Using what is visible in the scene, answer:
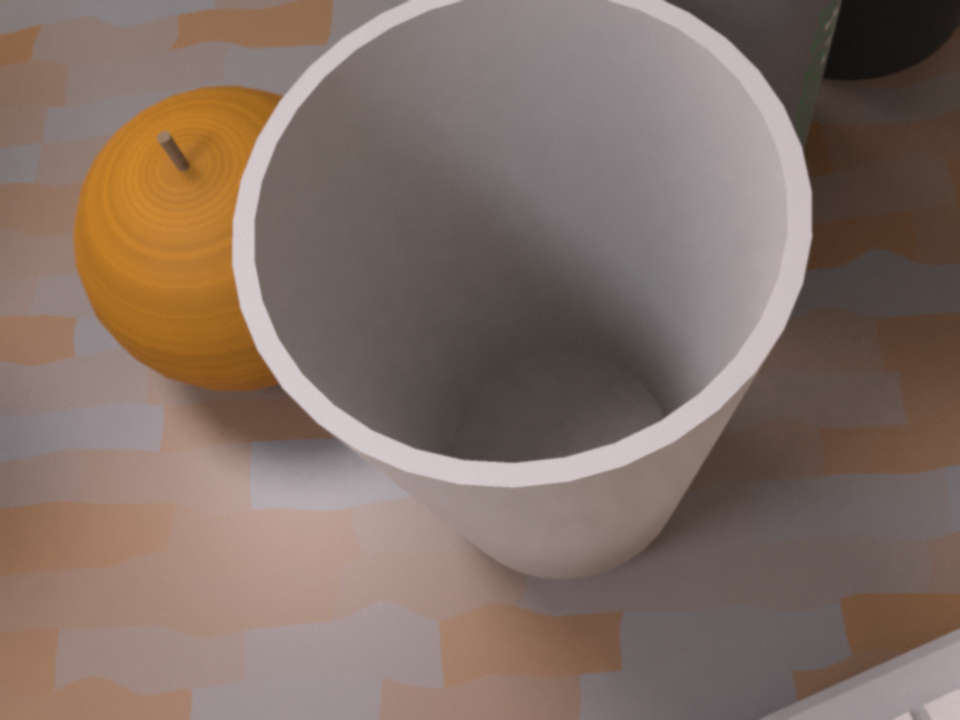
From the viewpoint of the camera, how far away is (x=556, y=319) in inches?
9.65

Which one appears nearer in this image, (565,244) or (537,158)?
(537,158)

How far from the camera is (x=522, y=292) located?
0.234m

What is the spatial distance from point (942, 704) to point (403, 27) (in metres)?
0.152

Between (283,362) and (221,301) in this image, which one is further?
(221,301)

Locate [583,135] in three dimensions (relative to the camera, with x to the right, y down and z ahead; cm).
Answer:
(1.7, -3.7, 19.0)

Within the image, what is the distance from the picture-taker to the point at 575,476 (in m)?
0.136

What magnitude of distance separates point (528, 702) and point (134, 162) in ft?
0.438

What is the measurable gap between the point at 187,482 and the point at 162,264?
6.3 centimetres

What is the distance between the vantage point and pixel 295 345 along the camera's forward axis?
0.513ft

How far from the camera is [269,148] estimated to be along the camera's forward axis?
0.159 metres

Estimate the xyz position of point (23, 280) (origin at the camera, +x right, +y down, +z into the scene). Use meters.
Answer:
(-0.114, -0.020, 0.287)

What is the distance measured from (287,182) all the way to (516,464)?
56 mm

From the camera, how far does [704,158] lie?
0.174 meters

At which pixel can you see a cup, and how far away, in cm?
[526, 260], 22.5 cm

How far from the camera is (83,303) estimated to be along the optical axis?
282 millimetres

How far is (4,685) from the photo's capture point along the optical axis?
0.815 ft

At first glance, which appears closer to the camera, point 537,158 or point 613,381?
point 537,158
